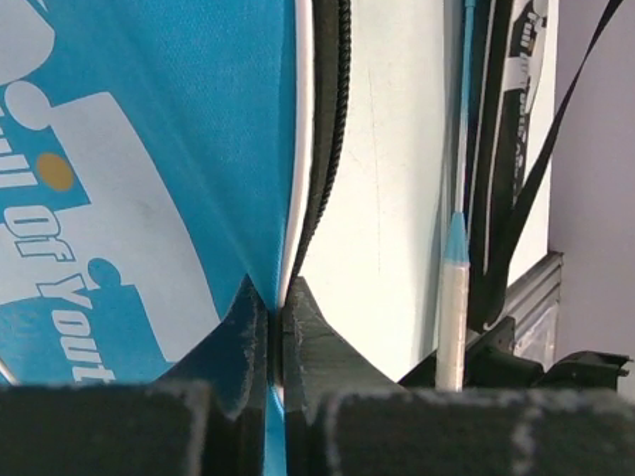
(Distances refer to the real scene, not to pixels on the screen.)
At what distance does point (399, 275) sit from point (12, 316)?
1.134 feet

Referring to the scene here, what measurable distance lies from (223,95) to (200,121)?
10 millimetres

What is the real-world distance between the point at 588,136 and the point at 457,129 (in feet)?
1.179

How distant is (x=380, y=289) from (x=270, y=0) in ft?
1.254

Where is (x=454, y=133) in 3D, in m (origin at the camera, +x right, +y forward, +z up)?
(0.128, 0.529, 0.099)

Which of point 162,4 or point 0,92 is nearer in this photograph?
point 162,4

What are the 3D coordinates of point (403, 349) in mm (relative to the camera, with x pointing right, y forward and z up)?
(78, 526, -102)

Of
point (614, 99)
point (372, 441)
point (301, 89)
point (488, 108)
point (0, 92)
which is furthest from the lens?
point (614, 99)

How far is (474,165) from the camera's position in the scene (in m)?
0.542

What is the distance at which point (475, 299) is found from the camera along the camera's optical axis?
605 millimetres

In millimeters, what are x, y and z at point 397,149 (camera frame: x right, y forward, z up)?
(64, 459, 74)

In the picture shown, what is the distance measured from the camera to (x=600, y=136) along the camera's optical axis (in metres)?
0.783

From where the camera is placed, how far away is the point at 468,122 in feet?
1.741

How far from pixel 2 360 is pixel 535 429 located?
0.234 meters

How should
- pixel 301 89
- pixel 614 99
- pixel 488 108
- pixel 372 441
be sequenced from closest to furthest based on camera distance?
1. pixel 372 441
2. pixel 301 89
3. pixel 488 108
4. pixel 614 99

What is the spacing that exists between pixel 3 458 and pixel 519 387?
24.17 inches

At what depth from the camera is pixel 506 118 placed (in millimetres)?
550

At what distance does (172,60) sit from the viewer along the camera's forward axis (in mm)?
131

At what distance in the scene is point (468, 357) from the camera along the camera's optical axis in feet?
2.009

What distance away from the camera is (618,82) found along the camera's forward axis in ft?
2.459

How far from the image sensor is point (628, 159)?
30.33 inches

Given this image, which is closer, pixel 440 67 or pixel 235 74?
pixel 235 74

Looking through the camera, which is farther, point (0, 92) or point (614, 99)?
point (614, 99)
